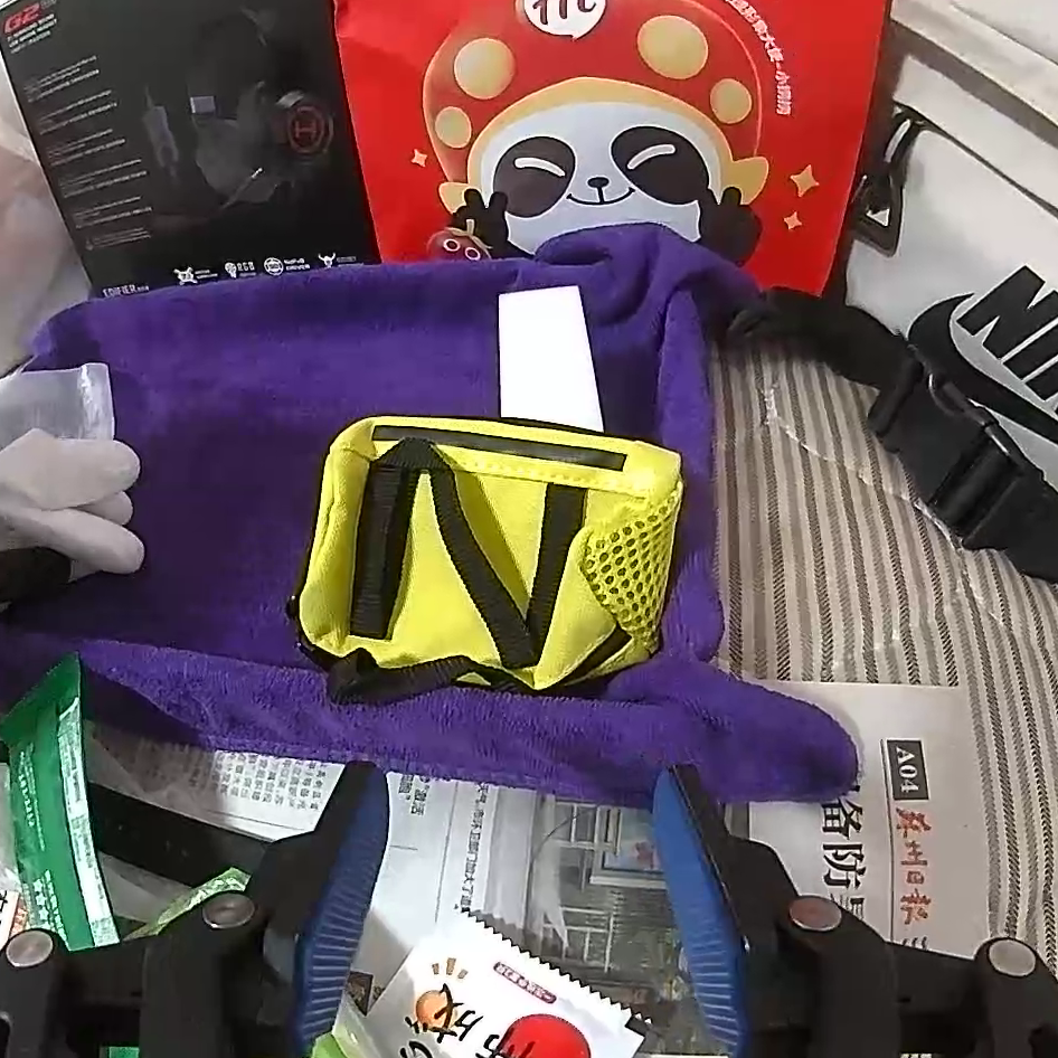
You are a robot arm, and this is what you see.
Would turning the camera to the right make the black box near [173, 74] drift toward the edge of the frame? yes
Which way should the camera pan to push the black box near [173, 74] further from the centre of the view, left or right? right
